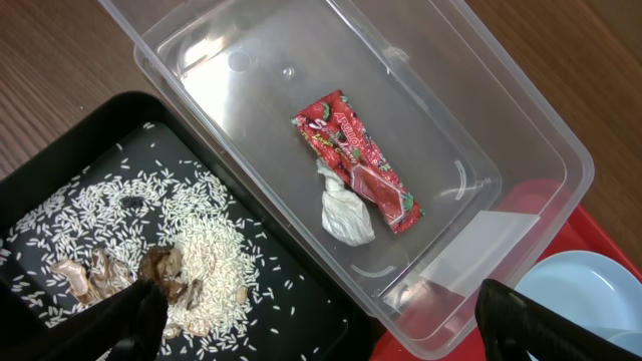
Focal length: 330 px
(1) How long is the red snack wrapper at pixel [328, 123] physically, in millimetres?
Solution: End to end, the red snack wrapper at pixel [328, 123] spans about 135 mm.
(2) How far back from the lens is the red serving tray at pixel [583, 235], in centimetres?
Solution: Relative to the camera, the red serving tray at pixel [583, 235] sits at a depth of 32.8 cm.
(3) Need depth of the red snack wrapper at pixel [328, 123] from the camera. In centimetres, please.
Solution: The red snack wrapper at pixel [328, 123] has a depth from the camera of 28.0 cm.
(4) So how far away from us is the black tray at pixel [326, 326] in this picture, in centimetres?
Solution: Measured from the camera, the black tray at pixel [326, 326] is 27.6 cm away.
